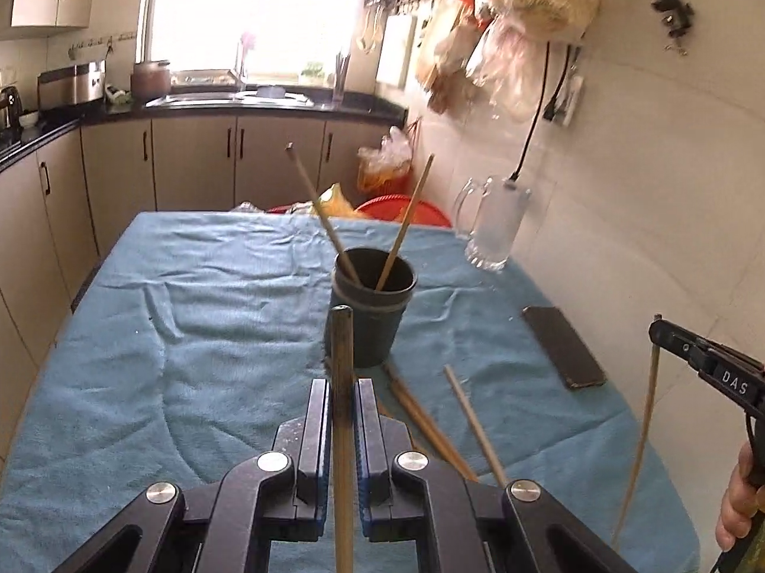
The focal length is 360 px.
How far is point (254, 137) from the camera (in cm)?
137.5
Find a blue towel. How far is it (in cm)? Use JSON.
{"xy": [197, 350], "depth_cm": 35.9}
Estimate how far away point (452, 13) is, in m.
0.827
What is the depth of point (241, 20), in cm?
151.8
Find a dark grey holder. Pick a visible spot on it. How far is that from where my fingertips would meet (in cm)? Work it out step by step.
Where the fingertips would meet: pixel (342, 390), depth ≈ 13.1 cm
Dark grey holder: pixel (367, 309), depth ≈ 33.2 cm
Ahead = object depth - fingertip depth = 33.2 - 13.1 = 20.1 cm
Right of the fingertips ≈ 2.2 cm
Down from the fingertips ≈ -2.2 cm
Distance = √(ahead² + right² + down²) = √(20.1² + 2.2² + (-2.2)²) = 20.3 cm
